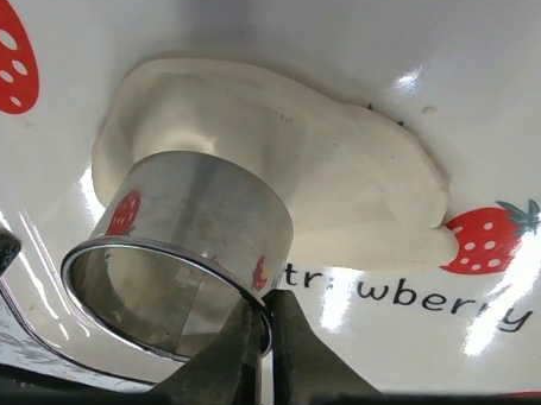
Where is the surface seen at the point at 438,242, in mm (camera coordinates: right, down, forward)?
(55, 13, 168)

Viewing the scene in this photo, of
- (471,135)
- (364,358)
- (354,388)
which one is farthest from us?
(364,358)

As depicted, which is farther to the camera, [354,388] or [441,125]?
[441,125]

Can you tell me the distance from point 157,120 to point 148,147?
0.012 metres

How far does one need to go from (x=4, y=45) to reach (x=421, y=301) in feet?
0.561

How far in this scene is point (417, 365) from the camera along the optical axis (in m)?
0.232

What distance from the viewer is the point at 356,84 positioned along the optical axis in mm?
143

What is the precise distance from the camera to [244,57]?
0.475 feet

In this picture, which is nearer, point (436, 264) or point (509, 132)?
point (509, 132)

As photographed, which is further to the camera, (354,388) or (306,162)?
(306,162)

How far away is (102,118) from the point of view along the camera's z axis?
0.561 feet

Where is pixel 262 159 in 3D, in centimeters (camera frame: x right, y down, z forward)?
(-0.3, -1.3, 16.5)

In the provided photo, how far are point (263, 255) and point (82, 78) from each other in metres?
0.082

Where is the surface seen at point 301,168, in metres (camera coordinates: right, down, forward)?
(0.010, -0.011, 0.165)

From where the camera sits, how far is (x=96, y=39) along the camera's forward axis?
0.498 ft

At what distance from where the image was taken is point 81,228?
0.217 metres

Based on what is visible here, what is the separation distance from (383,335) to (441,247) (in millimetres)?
68

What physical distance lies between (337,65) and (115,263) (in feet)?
0.276

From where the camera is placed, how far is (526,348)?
0.208 meters

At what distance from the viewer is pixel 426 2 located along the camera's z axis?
126 millimetres

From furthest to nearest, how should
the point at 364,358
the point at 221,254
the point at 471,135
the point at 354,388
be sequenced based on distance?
the point at 364,358 > the point at 471,135 > the point at 221,254 > the point at 354,388

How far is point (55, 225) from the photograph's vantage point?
0.220 meters

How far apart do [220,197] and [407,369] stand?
15.1cm
